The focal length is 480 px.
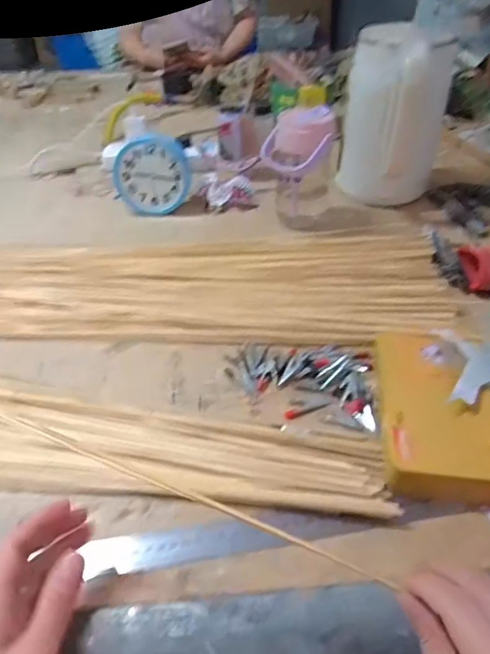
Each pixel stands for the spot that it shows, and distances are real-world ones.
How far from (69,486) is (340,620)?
240 millimetres

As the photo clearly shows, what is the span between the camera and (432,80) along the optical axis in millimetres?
644

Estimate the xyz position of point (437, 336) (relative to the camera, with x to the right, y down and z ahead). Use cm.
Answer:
(19.6, 1.0, 48.7)

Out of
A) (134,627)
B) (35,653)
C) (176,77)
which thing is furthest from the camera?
(176,77)

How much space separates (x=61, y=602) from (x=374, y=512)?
23.3cm

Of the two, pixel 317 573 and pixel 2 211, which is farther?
pixel 2 211

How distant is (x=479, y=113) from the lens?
1.024 meters

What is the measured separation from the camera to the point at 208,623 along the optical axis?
335 millimetres

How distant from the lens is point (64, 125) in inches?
43.02

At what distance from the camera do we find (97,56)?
5.688 ft

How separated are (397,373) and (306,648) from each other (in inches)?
9.35

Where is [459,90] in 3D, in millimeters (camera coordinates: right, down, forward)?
(501, -551, 1115)

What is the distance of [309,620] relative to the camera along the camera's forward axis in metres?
0.338

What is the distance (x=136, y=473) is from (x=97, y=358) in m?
0.165

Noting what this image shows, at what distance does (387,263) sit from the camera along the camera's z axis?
26.01 inches

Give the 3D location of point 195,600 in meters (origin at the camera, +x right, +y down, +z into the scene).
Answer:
(-0.036, 0.199, 0.347)

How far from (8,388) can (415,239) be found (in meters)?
0.561

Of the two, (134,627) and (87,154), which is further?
(87,154)

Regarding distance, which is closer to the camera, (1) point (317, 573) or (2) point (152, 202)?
(1) point (317, 573)

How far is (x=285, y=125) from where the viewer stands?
25.98 inches

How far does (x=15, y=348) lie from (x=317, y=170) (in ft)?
1.573

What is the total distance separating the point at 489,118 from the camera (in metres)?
0.963

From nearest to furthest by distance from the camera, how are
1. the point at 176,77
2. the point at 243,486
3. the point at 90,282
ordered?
the point at 243,486 → the point at 90,282 → the point at 176,77
